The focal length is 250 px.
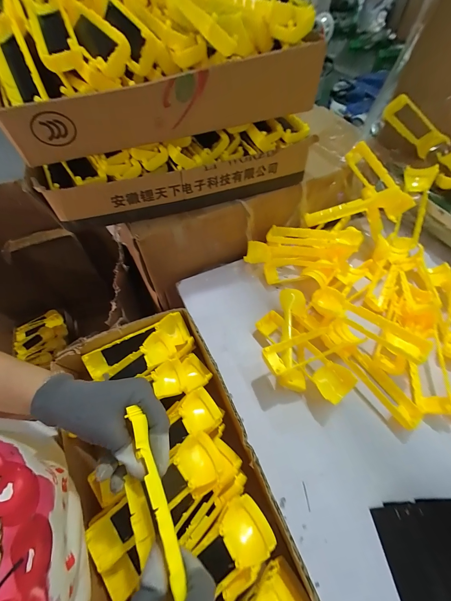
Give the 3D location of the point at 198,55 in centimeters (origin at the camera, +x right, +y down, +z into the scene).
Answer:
(-3.5, -31.2, 32.7)

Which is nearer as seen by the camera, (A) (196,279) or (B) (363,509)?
(B) (363,509)

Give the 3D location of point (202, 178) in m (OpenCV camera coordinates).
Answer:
(-0.036, -0.188, 0.394)

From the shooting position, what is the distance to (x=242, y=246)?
0.52 meters

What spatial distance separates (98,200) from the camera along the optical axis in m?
0.36

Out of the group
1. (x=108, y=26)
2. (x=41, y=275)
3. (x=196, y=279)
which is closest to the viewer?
(x=108, y=26)

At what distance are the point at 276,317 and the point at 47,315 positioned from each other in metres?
1.06

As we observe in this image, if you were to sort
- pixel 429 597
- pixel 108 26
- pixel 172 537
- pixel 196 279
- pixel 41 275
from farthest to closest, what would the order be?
pixel 41 275 → pixel 196 279 → pixel 108 26 → pixel 429 597 → pixel 172 537

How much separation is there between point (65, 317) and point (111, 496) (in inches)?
41.88

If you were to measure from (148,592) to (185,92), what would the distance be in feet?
1.62

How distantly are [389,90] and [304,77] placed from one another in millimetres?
261

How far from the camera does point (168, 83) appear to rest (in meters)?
0.30

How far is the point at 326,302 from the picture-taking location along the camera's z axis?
0.43m

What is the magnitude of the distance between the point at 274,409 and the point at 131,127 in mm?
429

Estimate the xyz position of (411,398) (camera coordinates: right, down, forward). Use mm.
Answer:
(269, 143, 368)

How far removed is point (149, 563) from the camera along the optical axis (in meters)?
0.20

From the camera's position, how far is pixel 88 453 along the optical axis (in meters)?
0.34

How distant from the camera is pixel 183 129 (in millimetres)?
356

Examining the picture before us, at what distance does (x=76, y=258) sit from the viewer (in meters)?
1.02

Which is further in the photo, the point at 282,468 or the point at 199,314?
the point at 199,314

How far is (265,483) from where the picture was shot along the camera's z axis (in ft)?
0.94

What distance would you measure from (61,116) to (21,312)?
1.09m

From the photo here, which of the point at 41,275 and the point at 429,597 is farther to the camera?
the point at 41,275
